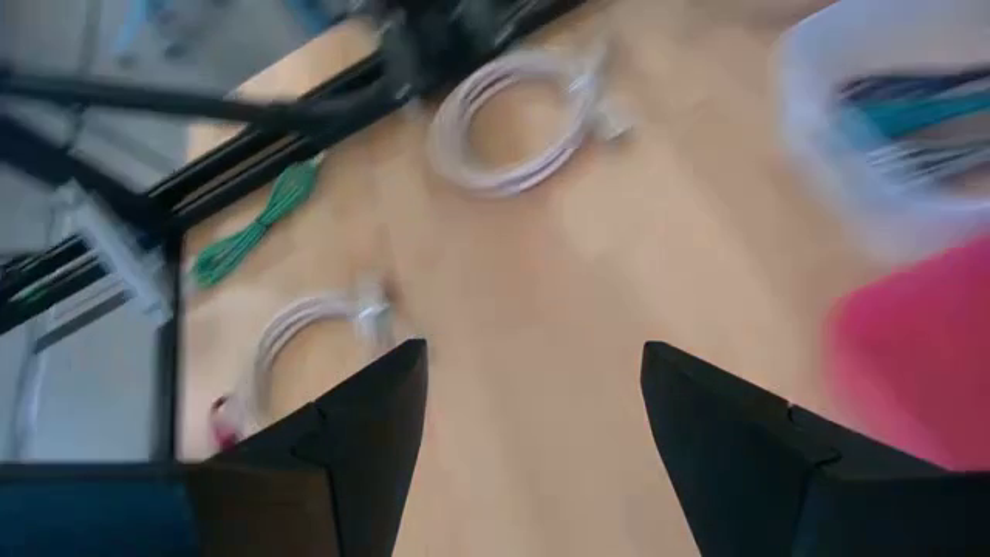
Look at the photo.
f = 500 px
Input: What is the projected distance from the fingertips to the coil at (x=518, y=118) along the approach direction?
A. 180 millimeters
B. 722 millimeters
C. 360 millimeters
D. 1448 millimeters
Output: C. 360 millimeters
